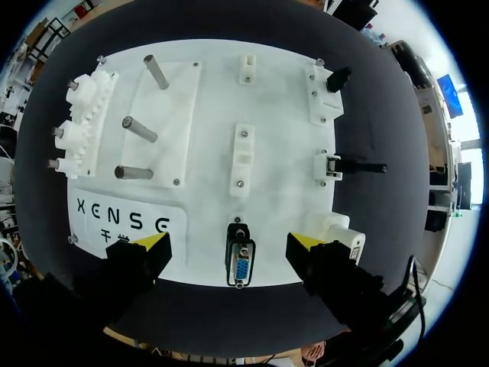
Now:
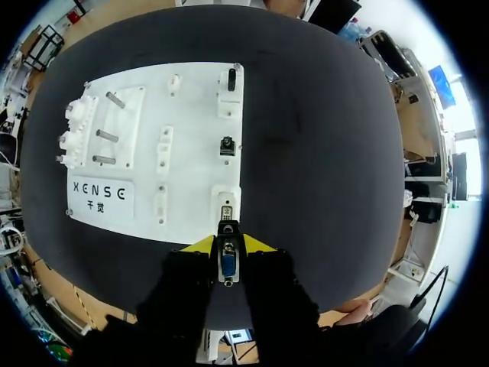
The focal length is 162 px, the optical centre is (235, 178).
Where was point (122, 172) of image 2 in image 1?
[164, 192]
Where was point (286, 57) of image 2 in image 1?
[352, 64]
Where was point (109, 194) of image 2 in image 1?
[140, 225]
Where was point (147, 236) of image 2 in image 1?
[205, 282]
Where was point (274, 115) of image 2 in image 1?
[356, 129]
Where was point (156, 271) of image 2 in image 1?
[210, 316]
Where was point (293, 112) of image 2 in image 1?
[368, 126]
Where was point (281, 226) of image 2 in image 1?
hidden
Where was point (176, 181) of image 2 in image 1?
[259, 209]
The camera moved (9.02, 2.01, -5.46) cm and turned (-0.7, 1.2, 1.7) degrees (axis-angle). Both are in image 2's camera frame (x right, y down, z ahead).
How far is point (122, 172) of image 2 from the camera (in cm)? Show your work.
In image 1: (164, 192)
Lens distortion: too large to triangulate
Depth: about 18.0 cm
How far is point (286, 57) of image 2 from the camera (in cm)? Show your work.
In image 1: (352, 64)
Lens distortion: too large to triangulate
Depth: about 21.3 cm
